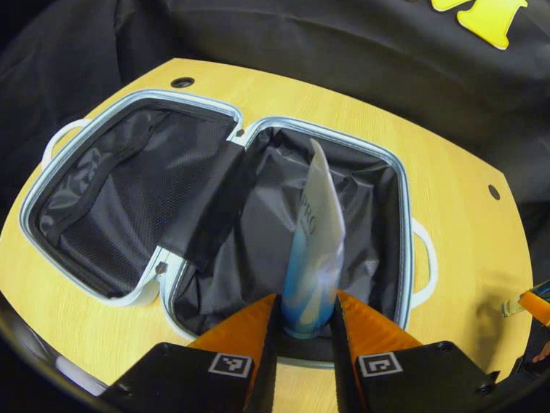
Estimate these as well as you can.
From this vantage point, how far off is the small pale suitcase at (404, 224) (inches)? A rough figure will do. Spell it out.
nine inches
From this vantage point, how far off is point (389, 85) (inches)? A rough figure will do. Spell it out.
seventeen inches
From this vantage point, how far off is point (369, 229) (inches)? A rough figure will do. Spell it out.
eleven inches
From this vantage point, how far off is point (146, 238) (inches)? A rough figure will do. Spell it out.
eight inches
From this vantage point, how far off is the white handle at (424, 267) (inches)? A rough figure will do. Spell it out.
eleven inches
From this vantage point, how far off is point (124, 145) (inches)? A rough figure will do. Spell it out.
ten inches
